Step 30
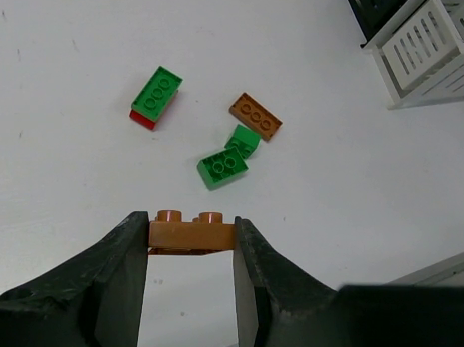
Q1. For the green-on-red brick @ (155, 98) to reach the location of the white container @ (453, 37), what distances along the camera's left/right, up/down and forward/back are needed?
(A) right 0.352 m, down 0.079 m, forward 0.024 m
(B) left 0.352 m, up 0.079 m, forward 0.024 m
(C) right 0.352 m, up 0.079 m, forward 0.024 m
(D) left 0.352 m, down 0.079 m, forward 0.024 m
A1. C

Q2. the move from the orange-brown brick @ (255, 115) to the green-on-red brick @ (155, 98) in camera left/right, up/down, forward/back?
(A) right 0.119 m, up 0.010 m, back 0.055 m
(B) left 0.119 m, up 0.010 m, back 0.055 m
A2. B

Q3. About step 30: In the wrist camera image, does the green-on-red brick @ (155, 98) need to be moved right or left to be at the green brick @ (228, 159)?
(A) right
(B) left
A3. A

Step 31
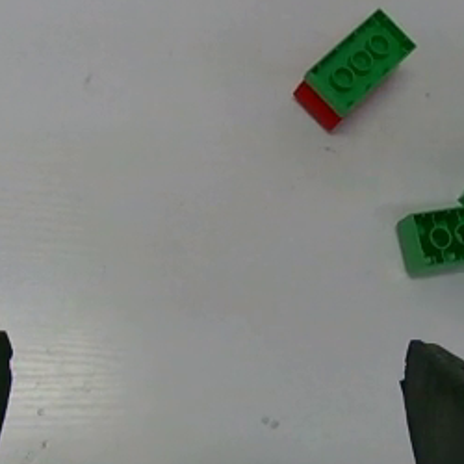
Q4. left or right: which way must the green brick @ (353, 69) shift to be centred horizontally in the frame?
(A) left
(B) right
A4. A

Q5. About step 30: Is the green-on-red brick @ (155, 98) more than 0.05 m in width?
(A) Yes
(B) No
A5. B

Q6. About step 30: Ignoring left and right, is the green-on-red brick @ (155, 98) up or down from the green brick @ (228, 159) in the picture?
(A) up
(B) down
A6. A

